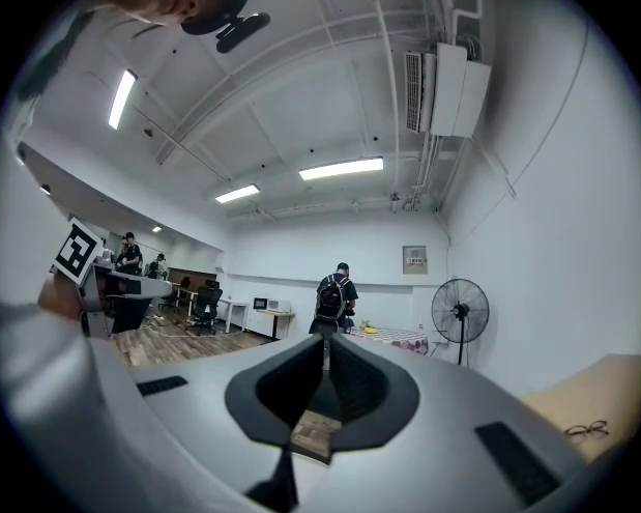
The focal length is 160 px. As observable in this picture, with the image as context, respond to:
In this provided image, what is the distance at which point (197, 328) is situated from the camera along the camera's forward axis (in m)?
2.809

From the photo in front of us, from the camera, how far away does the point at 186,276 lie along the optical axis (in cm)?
524.4

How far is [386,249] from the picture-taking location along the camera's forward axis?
2.841m

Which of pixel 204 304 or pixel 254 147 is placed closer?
pixel 254 147

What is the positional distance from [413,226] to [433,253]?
0.643 metres

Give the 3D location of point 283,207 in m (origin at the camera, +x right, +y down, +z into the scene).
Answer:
(-0.907, -1.180, 3.663)

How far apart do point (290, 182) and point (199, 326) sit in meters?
3.723

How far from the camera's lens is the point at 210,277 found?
4.572m

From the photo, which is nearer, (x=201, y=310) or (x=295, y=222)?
(x=201, y=310)

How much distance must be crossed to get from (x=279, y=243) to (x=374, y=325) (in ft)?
9.372

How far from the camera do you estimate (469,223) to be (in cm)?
169.3

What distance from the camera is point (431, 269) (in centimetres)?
243.0

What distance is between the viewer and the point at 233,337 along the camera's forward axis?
292.5 cm

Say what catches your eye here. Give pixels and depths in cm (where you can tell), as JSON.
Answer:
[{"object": "floor fan", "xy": [461, 309], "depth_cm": 141.4}, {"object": "backpack", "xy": [330, 295]}]

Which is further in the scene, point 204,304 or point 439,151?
point 204,304

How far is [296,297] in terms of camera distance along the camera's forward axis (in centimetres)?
334.7

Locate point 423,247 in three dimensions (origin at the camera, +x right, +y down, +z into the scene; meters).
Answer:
(1.903, -0.177, 2.587)

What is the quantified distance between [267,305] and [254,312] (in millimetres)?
829
